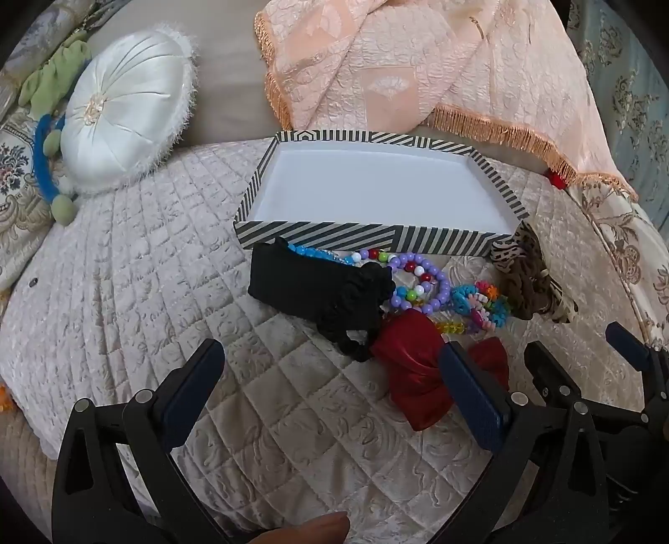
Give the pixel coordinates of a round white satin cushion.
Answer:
(125,112)

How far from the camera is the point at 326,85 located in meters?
0.366

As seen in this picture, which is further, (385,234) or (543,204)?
(543,204)

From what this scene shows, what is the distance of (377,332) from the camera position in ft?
0.568

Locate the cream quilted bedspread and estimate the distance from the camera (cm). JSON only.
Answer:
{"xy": [146, 272], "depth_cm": 23.3}

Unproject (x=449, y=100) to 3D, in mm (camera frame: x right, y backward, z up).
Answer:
(215, -354, 315)

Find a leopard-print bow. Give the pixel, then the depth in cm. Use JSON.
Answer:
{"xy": [531, 285], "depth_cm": 17.9}

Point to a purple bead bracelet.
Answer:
(421,287)

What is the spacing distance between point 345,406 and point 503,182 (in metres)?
0.347

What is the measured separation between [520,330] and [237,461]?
0.828 feet

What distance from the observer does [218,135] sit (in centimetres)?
48.4

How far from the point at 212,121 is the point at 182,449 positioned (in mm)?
592

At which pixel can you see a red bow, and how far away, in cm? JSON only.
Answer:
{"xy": [418, 372], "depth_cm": 14.7}

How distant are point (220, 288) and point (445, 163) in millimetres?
383

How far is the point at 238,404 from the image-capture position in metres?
0.153

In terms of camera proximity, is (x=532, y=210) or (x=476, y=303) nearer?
(x=476, y=303)

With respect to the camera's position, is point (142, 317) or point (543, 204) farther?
point (543, 204)

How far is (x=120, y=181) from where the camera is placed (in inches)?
13.59

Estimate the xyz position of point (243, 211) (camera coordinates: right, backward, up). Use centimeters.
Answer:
(-8.7, -24.3, 6.3)

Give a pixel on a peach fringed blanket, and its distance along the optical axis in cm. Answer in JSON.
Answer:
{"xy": [418, 70], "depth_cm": 32.5}

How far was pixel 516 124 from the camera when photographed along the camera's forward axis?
347mm

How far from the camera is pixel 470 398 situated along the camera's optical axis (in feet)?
0.251

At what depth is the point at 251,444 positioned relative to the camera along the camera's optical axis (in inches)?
5.31
